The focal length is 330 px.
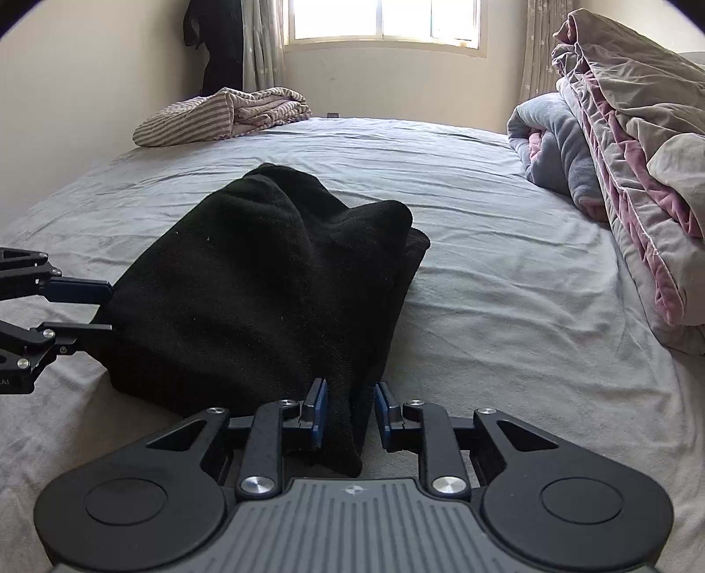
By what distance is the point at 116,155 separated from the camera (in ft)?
4.74

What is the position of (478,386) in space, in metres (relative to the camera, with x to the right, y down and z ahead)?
(0.087, 0.054, 0.218)

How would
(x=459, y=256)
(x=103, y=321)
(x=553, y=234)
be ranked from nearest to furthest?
(x=103, y=321) < (x=459, y=256) < (x=553, y=234)

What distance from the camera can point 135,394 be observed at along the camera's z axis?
17.6cm

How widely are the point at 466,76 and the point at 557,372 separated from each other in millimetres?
2327

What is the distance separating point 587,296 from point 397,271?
0.23 meters

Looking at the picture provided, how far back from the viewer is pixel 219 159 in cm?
72.7

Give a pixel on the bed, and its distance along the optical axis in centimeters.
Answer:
(507, 309), 28.2 centimeters

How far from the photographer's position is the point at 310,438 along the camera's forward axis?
86 millimetres

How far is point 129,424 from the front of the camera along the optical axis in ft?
0.56

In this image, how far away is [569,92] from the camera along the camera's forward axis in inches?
21.65

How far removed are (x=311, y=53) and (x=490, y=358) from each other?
8.263ft

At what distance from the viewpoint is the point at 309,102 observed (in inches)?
81.62

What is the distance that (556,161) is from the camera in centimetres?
55.2

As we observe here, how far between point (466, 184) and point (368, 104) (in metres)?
1.94

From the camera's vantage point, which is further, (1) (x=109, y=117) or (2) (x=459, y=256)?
(1) (x=109, y=117)

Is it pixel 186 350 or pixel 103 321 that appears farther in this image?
pixel 103 321

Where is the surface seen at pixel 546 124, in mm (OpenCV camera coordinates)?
(448, -442, 585)
